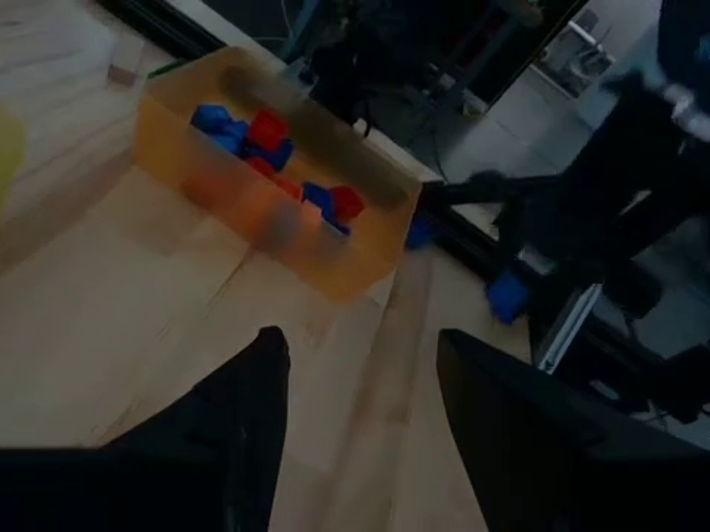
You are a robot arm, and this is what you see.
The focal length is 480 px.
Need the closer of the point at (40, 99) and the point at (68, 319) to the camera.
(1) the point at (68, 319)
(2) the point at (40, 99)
(1)

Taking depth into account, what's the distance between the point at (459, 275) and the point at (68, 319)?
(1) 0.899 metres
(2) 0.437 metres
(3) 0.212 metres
(2)

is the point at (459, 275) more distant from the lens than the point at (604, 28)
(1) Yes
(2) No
(2)

